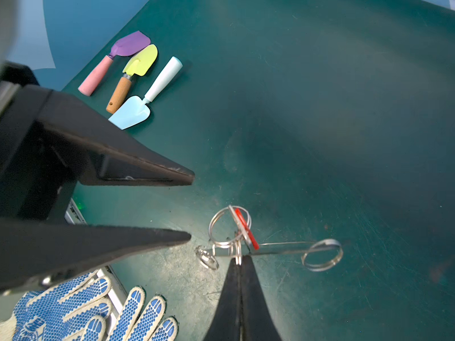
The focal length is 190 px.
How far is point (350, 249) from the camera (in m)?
0.270
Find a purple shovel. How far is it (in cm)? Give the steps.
Position in the image: (133, 41)
Edge pixels: (78, 89), (143, 34)
Size in the image = √((143 − 78)² + (89 − 34)²) = 85 px
Actual size ≈ 20.2 cm
Distance from the camera = focal length × actual size ÷ size in the image = 190 × 20.2 ÷ 85 = 45.2 cm
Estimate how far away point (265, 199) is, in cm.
31.3
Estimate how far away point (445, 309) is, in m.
0.233
